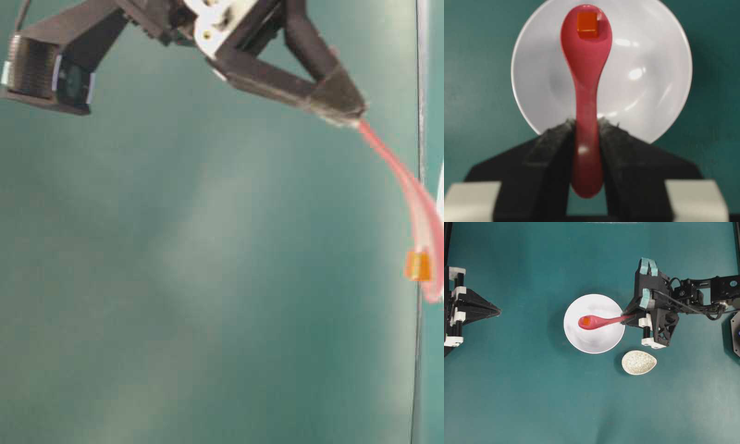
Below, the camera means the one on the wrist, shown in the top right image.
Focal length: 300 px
Q: Depth to the spot at pixel (475, 34), please.
a: 13.4 inches
b: 6.4 inches
c: 3.1 inches
A: a: 13.4 inches
Q: How far from the camera would you say the pink-red spoon located at (585, 83) is?
a: 6.5 inches
b: 14.0 inches
c: 1.4 inches
d: 3.0 inches
A: a: 6.5 inches
Q: What distance separates the spot at pixel (504, 95) from the camera?
a: 12.8 inches
b: 22.7 inches
c: 7.2 inches
A: a: 12.8 inches
Q: Tell me: the spot at pixel (638, 121) or the spot at pixel (477, 78), which is nearer the camera?
a: the spot at pixel (638, 121)
b: the spot at pixel (477, 78)
A: a: the spot at pixel (638, 121)
